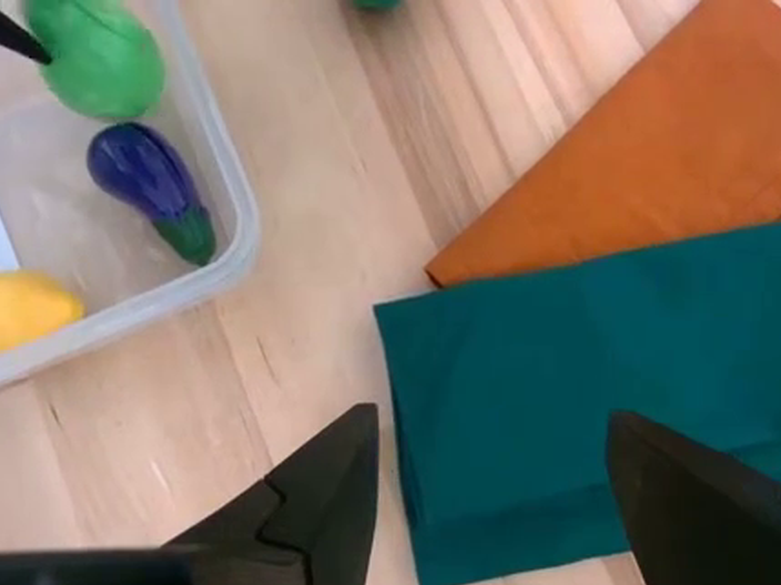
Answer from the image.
**Would moving the gripper to the right take it toward the dark green cloth at x=656, y=394? Write 1 for yes and 0 for no.**
1

**As pictured, are the gripper fingers to the left or the right of the orange cloth at x=674, y=139?**
left

**which way does the orange cloth at x=674, y=139 move in the image to get to the dark green cloth at x=656, y=394, up or down?**
down

